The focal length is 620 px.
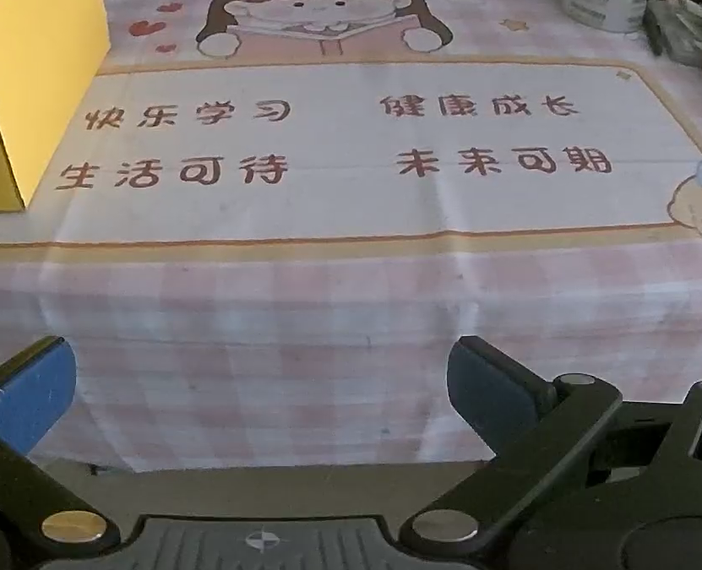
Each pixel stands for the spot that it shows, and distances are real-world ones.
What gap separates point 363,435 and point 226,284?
13.1cm

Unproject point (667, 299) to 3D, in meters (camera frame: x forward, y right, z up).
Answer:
(0.298, 0.164, -0.012)

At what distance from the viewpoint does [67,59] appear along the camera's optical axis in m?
0.37

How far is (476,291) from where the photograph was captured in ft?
0.96

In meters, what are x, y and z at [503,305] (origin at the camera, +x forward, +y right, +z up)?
(0.294, 0.072, -0.011)

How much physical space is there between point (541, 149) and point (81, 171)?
280 mm

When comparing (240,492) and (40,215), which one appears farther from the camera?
(240,492)

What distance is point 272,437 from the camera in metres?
0.37

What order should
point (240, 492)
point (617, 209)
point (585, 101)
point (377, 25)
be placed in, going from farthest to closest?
point (240, 492) → point (377, 25) → point (585, 101) → point (617, 209)

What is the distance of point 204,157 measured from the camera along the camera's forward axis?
0.36 m

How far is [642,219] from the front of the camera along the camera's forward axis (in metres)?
0.33

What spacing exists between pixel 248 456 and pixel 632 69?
41.1cm

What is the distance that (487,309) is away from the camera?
11.59 inches

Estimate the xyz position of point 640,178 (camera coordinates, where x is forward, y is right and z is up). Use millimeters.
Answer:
(358, 181, 59)

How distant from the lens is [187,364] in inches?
12.44

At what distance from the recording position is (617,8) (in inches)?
19.46

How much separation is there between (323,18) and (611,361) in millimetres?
359

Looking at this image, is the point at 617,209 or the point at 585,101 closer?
the point at 617,209

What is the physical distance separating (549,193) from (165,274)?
212 millimetres

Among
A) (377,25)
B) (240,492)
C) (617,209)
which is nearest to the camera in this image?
(617,209)

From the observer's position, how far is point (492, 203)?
33.8 cm

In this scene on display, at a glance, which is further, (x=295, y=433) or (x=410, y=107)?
(x=410, y=107)

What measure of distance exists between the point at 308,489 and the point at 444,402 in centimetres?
69.2
